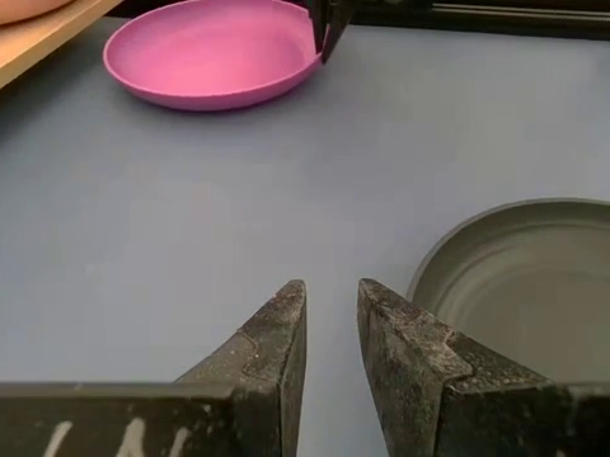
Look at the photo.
How much distance separates the camera from point (539,145) (cm)? Round it. 30cm
Checking: how far is point (116,263) from my camera right now (cm)? Round it. 23cm
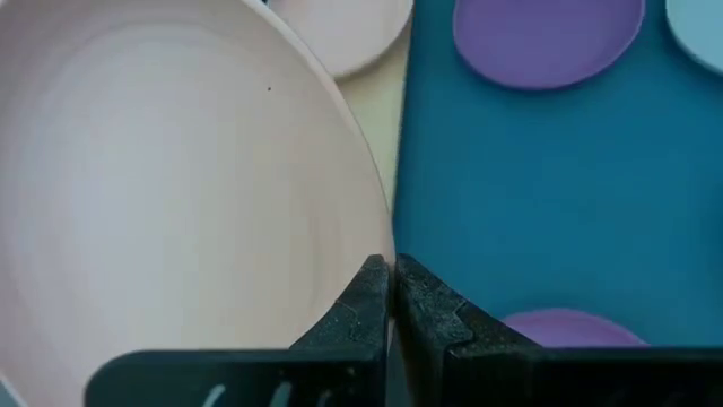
How much distance separates the camera from point (277,154) (cm)? Round it. 13cm
Checking: how far is point (557,257) from my camera right now (cm)? Round it. 36cm
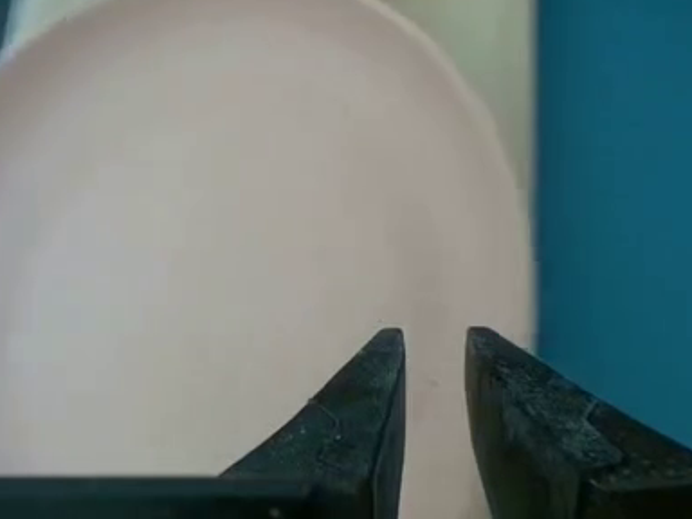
How much distance separates the camera from point (161,44) (cm)? Round it. 19cm
Checking: how far is point (451,438) from my camera right now (cm)? Round it. 14cm
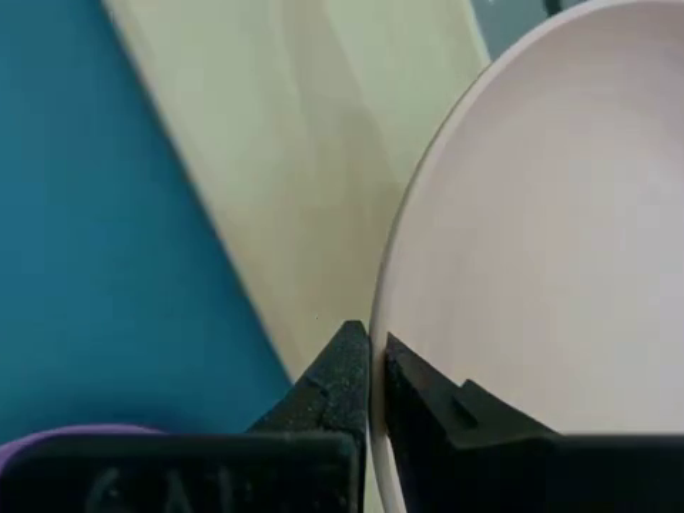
How much distance separates the camera from point (188,431) (cm)? Round it. 27cm
Checking: how far is point (489,244) from my camera right now (cm)? Round it. 14cm
